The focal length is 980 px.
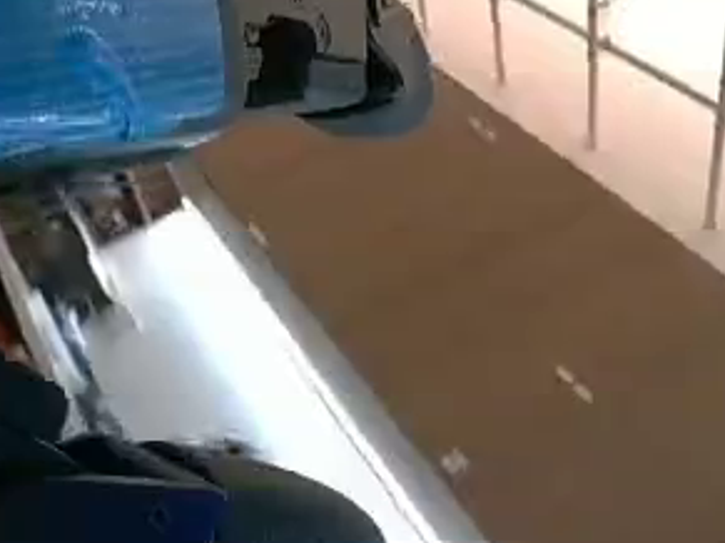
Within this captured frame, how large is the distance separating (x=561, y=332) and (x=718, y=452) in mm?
480

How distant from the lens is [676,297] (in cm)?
253.5

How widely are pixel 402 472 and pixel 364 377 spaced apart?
305 millimetres

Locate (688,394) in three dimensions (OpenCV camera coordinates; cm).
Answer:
(73.5, 28.3, 231.9)

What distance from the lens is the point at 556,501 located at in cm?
218.2

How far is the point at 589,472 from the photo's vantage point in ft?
7.28

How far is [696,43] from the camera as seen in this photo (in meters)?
3.24

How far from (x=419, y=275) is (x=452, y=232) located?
0.575 ft

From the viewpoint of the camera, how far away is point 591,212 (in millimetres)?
2799

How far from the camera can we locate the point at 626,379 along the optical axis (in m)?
2.38

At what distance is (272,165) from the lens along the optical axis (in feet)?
10.49

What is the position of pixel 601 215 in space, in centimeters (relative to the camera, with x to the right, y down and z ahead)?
(64.6, -15.2, 279.1)

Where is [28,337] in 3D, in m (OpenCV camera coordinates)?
(-1.017, 0.200, 2.876)

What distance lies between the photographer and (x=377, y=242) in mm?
2854

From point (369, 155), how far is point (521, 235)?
0.61m

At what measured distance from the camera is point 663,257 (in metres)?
2.64
